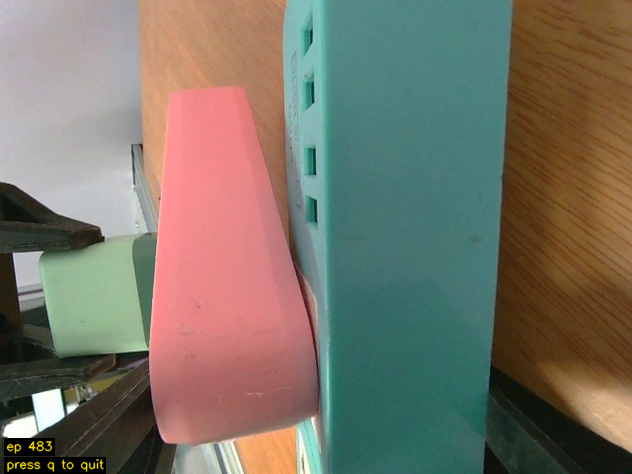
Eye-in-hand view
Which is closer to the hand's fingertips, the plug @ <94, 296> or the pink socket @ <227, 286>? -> The pink socket.
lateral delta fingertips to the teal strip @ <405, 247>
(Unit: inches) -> Right by 0.5 inches.
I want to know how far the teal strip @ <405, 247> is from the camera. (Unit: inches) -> 2.4 inches.
